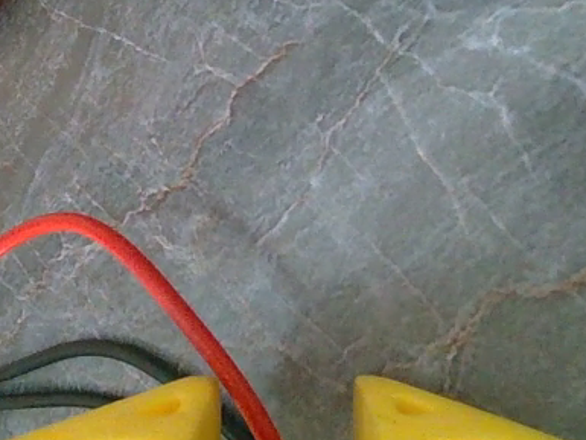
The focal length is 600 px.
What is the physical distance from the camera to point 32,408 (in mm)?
133

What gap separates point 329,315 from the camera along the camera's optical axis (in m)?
0.097

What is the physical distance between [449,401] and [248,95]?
0.184ft

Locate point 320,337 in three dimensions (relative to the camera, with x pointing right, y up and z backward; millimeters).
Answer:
(4, -19, -98)

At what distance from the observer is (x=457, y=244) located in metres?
0.086

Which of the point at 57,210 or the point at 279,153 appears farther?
the point at 57,210

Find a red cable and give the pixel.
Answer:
(98, 235)

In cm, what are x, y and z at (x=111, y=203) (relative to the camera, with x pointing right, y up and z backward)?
(-3.5, 0.3, -11.5)

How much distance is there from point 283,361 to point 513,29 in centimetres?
6.3

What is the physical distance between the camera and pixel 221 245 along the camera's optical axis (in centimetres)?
10.5

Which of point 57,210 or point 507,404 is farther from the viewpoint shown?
point 57,210

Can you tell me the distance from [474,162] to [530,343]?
1.03 inches

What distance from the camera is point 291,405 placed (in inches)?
4.02

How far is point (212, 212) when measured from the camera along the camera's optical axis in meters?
0.105

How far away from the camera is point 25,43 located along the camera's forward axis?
0.121 m

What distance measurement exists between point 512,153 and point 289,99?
0.035m

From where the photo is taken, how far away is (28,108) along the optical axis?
0.404 feet

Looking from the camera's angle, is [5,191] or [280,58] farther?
[5,191]
